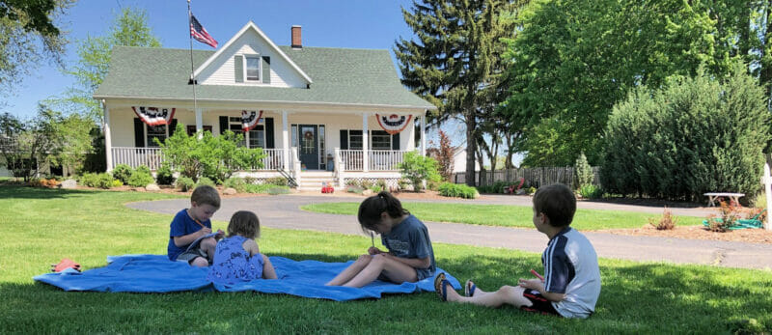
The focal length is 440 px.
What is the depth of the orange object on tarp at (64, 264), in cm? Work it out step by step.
Edge pixels: (52, 266), (80, 264)
Actual span ~ 28.5 cm
Span in the image = sqrt((80 - 52)**2 + (266 - 264)**2) = 28 px
Distance = focal length * actual span / span in the image = 440 * 28.5 / 28 = 447.9 cm
